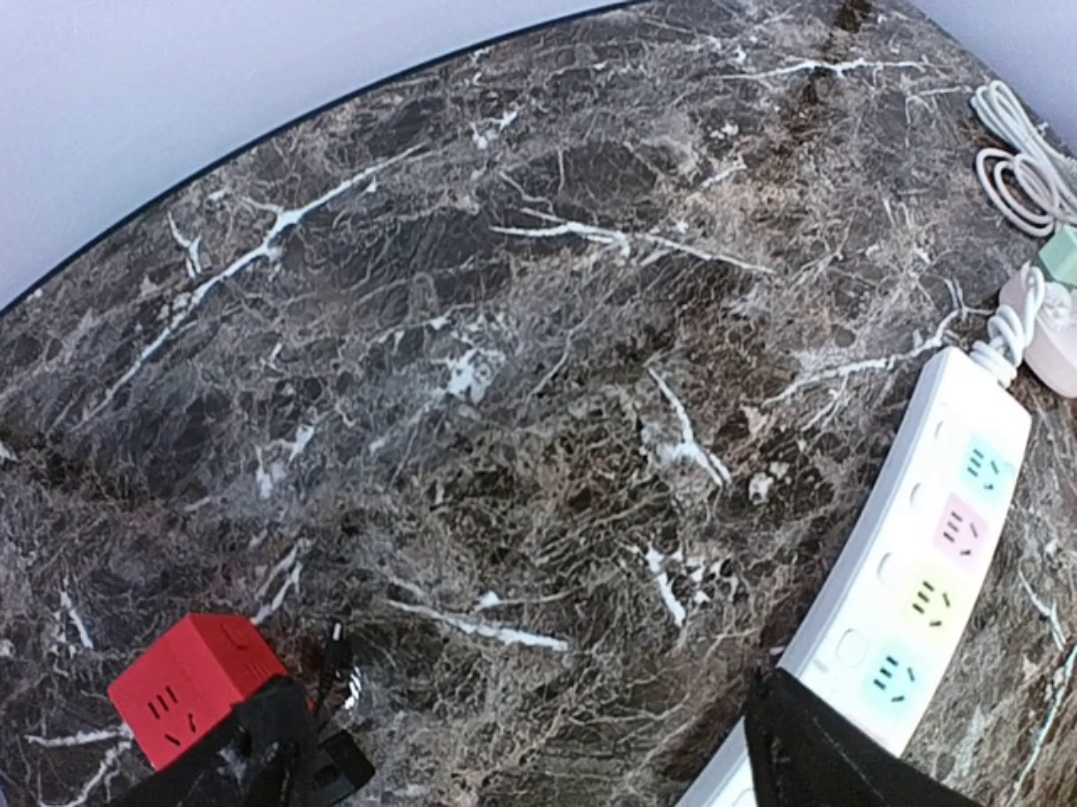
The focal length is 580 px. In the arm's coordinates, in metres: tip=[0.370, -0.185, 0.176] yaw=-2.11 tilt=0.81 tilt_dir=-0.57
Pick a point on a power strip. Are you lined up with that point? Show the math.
Power strip: at (872, 646)
Going straight down, the gripper lands at: (526, 663)
Gap right in the picture ≈ 0.157 m
Gap up in the picture ≈ -0.007 m (measured parallel to the ground, though from here the point appears above the landing spot)
Picture right, in the arm's axes = (cos(yaw), sin(yaw)) = (cos(-2.11), sin(-2.11)) = (-0.513, -0.858)
Picture up, in the arm's axes = (-sin(yaw), cos(yaw)) = (0.858, -0.513)
Move = gap right × picture right + gap up × picture up = 0.157 × (-0.513, -0.858) + (-0.007) × (0.858, -0.513) = (-0.087, -0.131) m
New position = tip + move = (0.370, -0.185) + (-0.087, -0.131) = (0.283, -0.316) m
Length of the move = √((-0.087)² + (-0.131)²) = 0.157 m
Lined up (within 0.02 m)? 0.157 ≥ 0.02, so no
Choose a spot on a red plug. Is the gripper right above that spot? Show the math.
Red plug: at (211, 663)
Going straight down, the gripper lands at: (526, 663)
Gap right in the picture ≈ -0.123 m
Gap up in the picture ≈ -0.005 m
Picture right, in the arm's axes = (cos(yaw), sin(yaw)) = (cos(-2.11), sin(-2.11)) = (-0.513, -0.858)
Picture up, in the arm's axes = (-sin(yaw), cos(yaw)) = (0.858, -0.513)
Move = gap right × picture right + gap up × picture up = -0.123 × (-0.513, -0.858) + (-0.005) × (0.858, -0.513) = (0.059, 0.108) m
New position = tip + move = (0.370, -0.185) + (0.059, 0.108) = (0.429, -0.077) m
Length of the move = √(0.059² + 0.108²) = 0.123 m
Lined up (within 0.02 m)? 0.123 ≥ 0.02, so no
